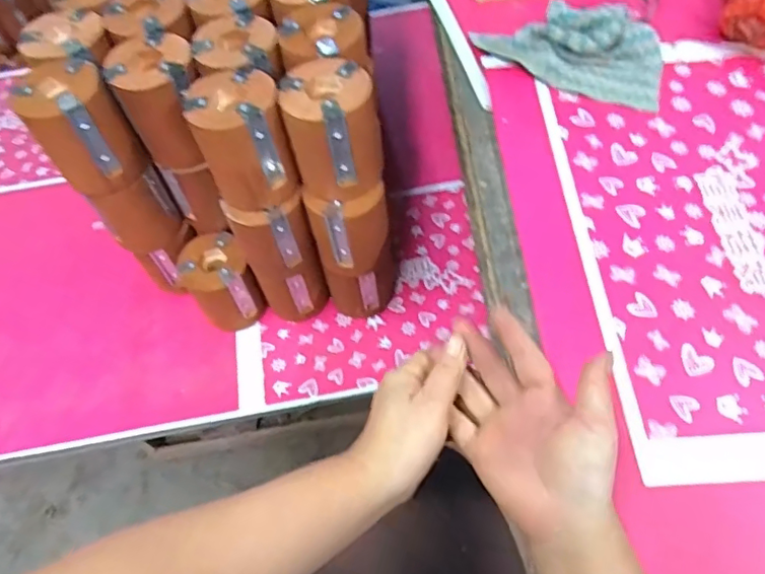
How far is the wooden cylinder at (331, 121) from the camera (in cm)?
52.7
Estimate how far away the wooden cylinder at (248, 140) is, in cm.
52.8
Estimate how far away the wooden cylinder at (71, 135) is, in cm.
54.0
